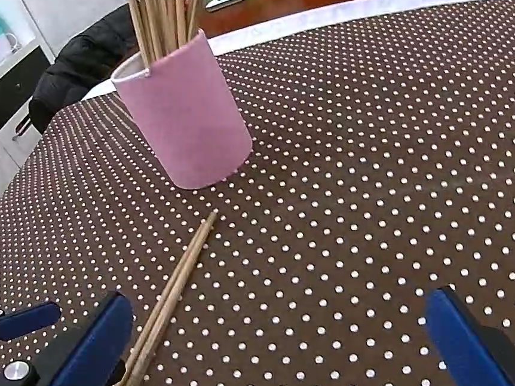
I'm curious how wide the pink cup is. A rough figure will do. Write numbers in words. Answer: three inches
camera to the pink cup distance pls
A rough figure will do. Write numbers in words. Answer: ten inches
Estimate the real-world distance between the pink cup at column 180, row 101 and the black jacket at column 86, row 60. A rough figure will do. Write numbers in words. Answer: twenty-seven inches
